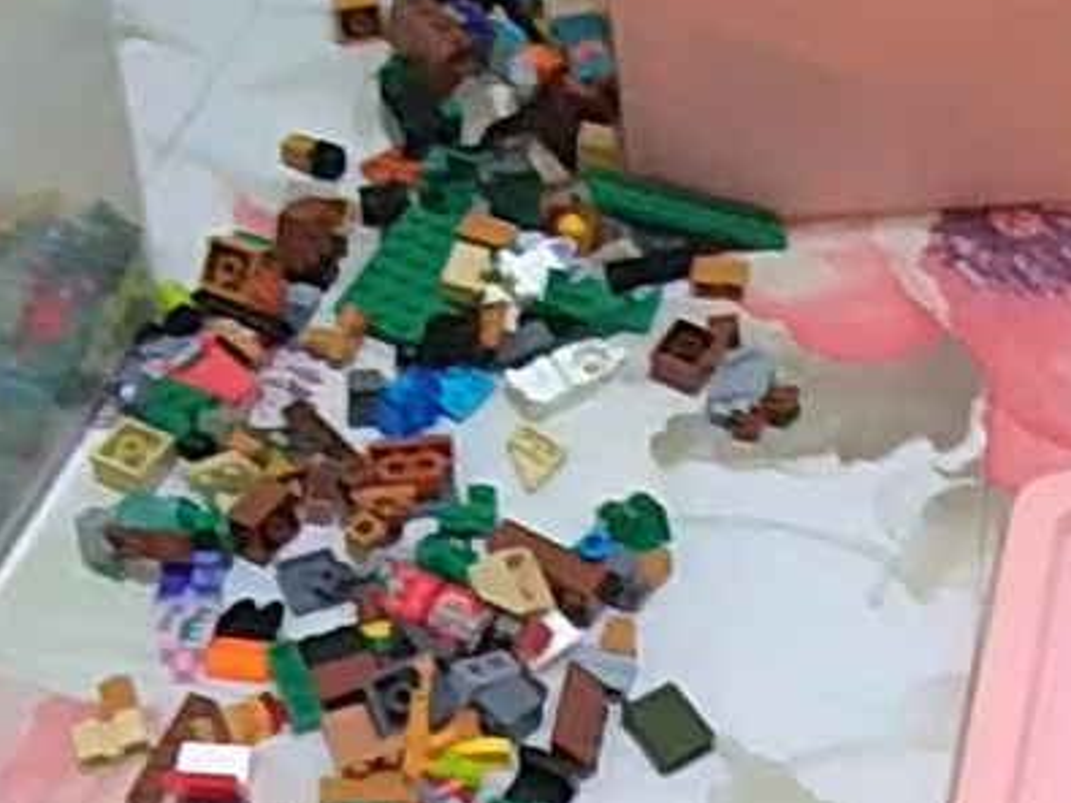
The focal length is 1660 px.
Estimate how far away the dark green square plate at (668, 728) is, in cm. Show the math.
Opposite edges: (641, 694), (693, 763)
Actual size ≈ 2.1 cm
Size in the image = √((693 - 641)² + (763 - 694)²) = 86 px
Distance from the camera = focal length · actual size / size in the image = 1660 · 2.1 / 86 = 40.5 cm
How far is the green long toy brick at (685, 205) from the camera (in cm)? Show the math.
Opposite edges: (585, 189), (786, 239)
Actual size ≈ 6.2 cm
Size in the image = √((786 - 585)² + (239 - 189)²) = 207 px
Distance from the camera = focal length · actual size / size in the image = 1660 · 6.2 / 207 = 49.7 cm
